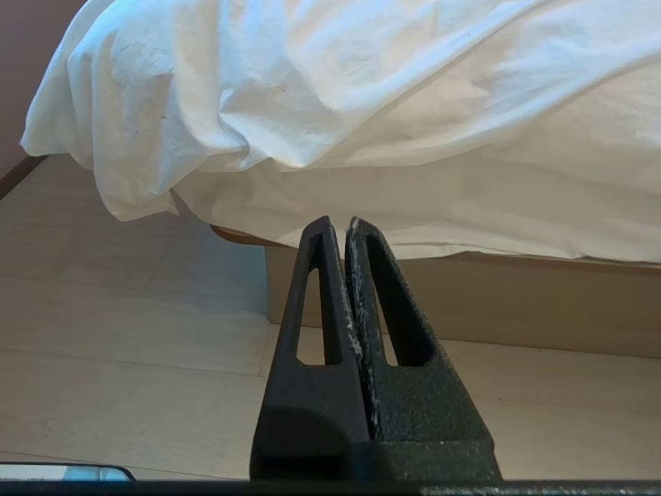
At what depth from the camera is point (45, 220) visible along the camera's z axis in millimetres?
1162

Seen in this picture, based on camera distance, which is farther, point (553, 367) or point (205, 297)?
point (205, 297)

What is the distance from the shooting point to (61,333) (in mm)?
913

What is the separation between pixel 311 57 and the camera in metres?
0.49

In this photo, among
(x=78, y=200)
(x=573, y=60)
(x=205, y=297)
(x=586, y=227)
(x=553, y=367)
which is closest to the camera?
(x=573, y=60)

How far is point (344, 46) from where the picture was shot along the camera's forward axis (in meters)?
0.50

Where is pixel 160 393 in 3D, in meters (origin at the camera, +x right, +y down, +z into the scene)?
(-0.323, 0.273, 0.818)

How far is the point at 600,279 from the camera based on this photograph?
711mm

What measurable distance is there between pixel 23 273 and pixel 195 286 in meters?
0.43

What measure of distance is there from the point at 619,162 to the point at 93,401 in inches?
35.69

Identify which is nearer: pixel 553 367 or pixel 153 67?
pixel 153 67

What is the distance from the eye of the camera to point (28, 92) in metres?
1.35

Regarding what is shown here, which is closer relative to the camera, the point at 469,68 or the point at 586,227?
the point at 469,68

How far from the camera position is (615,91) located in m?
0.47

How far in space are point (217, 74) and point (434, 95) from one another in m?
0.25

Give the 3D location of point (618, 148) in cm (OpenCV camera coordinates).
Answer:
(31.4, -10.9, 49.5)

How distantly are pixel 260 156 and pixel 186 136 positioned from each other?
97 millimetres

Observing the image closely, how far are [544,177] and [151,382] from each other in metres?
0.76

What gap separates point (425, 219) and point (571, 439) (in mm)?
472

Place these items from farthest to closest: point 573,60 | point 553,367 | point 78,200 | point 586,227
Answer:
point 78,200, point 553,367, point 586,227, point 573,60

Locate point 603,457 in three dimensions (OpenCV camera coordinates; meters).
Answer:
(0.449, 0.345, 0.743)

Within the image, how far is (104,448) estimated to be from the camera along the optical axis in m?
0.74

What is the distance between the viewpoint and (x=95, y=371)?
2.789 ft
